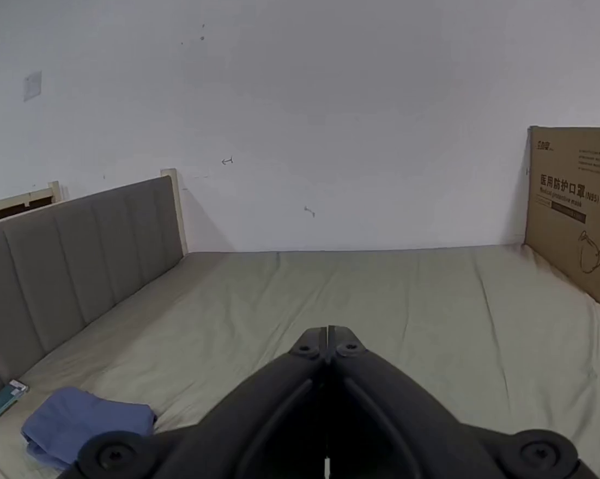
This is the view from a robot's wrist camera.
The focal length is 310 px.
[request] What's the depth to the surface at (152,41)? I need it in meters.
[reply] around 1.112m
[request] From where this photo was taken, how far away is the surface at (558,107)? I need it in meters.
[reply] around 0.887m
[request] I'd like the distance from the camera to the surface at (185,62). I need it in meters.
[reply] around 1.122m
